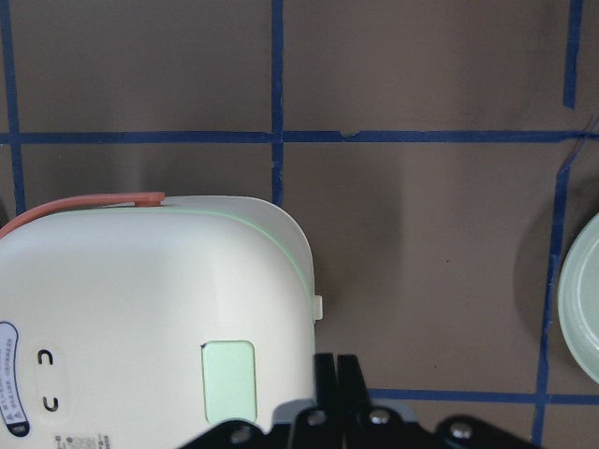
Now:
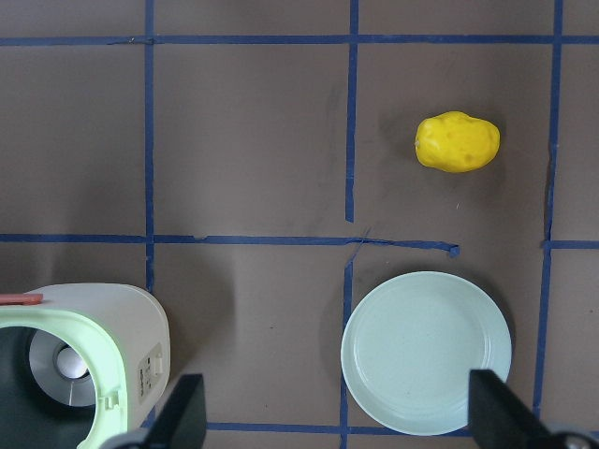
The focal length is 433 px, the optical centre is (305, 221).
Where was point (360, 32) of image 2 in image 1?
out of view
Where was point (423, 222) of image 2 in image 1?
out of view
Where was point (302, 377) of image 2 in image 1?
[488, 328]
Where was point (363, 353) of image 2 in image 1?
[582, 294]
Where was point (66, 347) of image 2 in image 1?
hidden
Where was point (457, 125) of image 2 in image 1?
out of view
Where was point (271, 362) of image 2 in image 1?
[445, 308]
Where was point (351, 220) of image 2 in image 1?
[571, 105]
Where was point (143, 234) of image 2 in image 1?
[268, 130]
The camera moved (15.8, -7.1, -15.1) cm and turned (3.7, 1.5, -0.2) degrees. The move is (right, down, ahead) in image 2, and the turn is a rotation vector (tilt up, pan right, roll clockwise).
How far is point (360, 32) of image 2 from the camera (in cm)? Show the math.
Same point in image 1: out of view, so can't triangulate
Depth ≈ 50.6 cm
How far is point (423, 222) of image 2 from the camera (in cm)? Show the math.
Same point in image 1: out of view, so can't triangulate
Depth ≈ 52.0 cm
